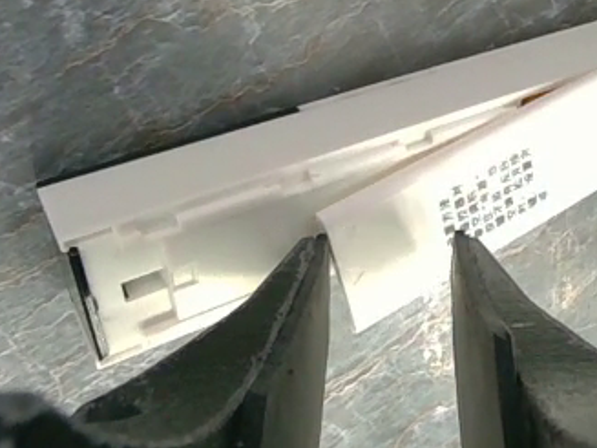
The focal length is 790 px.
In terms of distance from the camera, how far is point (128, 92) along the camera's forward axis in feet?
0.48

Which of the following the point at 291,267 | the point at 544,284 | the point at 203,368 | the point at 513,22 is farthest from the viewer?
the point at 544,284

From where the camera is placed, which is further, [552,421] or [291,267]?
[291,267]

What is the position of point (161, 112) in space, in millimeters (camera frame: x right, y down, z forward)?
(-25, -21, 151)

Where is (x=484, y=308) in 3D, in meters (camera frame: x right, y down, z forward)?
(0.025, 0.011, 0.105)

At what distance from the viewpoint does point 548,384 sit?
3.17 inches

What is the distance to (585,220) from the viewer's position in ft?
0.75

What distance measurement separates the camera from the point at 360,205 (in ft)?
0.48

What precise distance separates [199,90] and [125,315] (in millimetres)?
44

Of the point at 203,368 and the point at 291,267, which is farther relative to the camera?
the point at 291,267

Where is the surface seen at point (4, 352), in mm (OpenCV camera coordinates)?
(-57, 24, 165)

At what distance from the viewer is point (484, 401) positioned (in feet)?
0.30

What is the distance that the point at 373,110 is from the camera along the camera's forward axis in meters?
0.16

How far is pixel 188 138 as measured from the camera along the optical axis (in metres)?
0.16

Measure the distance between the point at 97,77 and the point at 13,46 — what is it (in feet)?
0.05

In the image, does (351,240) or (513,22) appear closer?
(351,240)

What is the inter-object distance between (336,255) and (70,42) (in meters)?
0.06

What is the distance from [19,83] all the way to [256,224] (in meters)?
0.05

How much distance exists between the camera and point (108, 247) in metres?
0.13

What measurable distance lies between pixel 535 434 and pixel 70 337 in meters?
0.12

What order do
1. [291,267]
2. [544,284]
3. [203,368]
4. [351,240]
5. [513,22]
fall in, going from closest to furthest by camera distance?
[203,368] → [291,267] → [351,240] → [513,22] → [544,284]

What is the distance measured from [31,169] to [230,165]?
0.04 meters

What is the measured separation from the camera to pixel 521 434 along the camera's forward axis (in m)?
0.07
